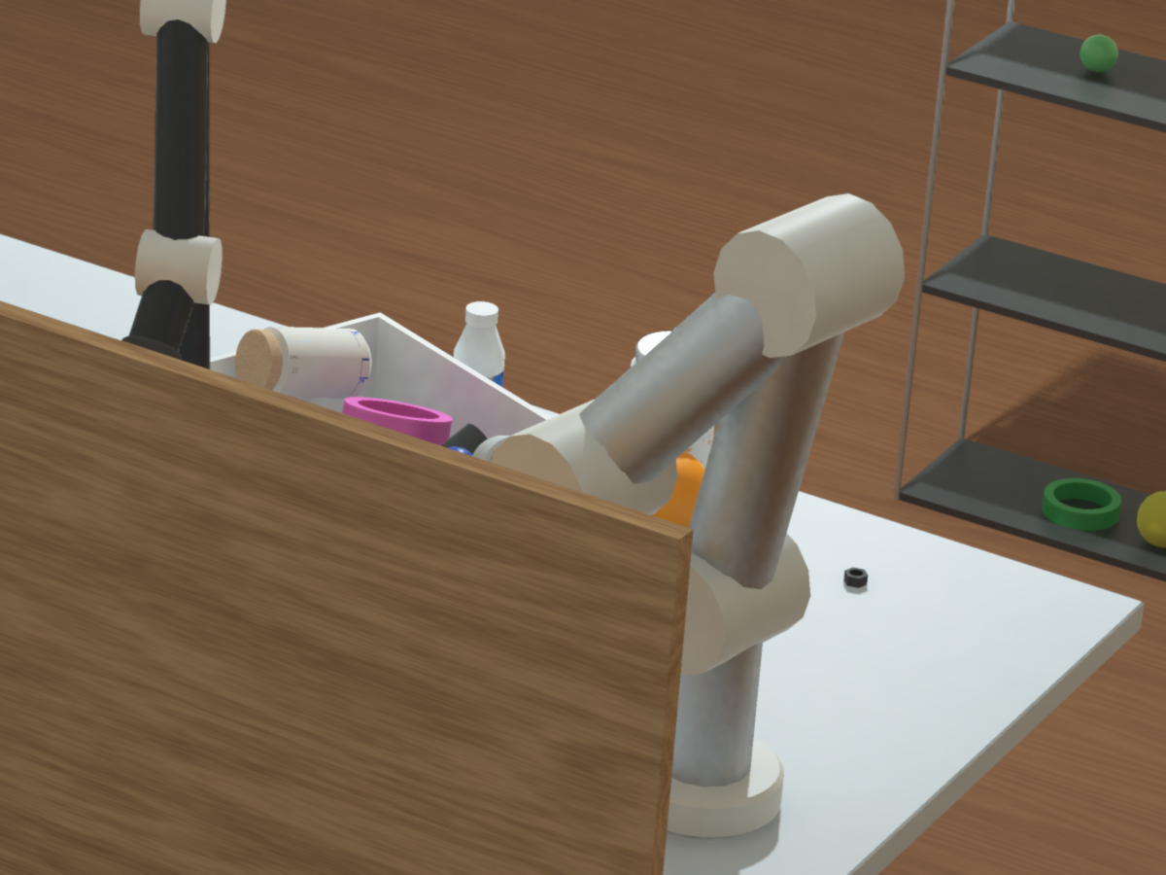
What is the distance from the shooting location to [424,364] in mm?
4195

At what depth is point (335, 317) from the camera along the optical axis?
6171mm

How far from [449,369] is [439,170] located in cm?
251.5

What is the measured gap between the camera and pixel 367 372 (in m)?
4.16

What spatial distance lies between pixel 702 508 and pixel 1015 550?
216.7 cm

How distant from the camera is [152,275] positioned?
367.8cm

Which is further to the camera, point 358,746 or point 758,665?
point 758,665

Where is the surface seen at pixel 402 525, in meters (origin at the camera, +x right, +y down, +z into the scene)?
(-0.131, 0.064, 3.250)

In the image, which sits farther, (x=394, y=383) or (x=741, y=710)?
(x=394, y=383)

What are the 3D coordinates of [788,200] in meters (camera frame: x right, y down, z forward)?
(0.304, -0.350, 6.643)

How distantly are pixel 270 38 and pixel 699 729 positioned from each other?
359.9 cm

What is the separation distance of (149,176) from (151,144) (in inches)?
4.76

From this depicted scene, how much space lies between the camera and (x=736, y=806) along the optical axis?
3.65 m

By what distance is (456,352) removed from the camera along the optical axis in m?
4.21

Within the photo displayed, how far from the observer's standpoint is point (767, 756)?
146.29 inches

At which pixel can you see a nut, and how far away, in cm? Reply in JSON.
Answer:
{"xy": [855, 577], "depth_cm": 406.4}

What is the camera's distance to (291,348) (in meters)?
4.11
